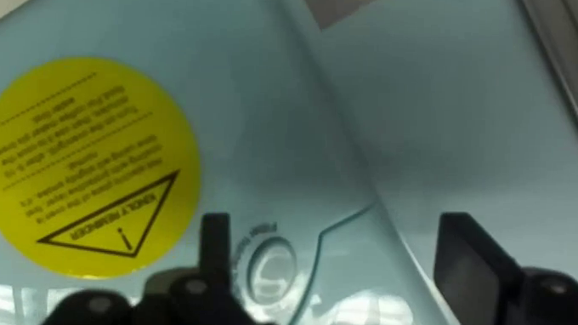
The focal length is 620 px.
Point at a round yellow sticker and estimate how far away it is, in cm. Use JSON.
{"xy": [90, 168], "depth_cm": 17.6}
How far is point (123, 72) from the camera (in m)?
0.170
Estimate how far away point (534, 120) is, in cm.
17.6
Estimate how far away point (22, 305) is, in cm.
18.6
